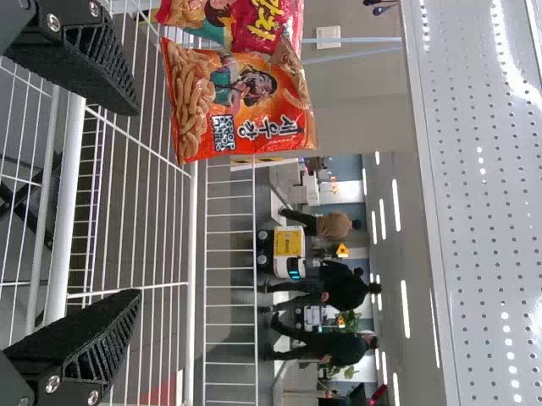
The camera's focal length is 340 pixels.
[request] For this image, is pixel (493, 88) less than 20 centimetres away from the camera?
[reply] no
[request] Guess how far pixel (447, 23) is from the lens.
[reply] 50.9 centimetres
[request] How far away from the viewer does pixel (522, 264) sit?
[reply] 42.4 centimetres
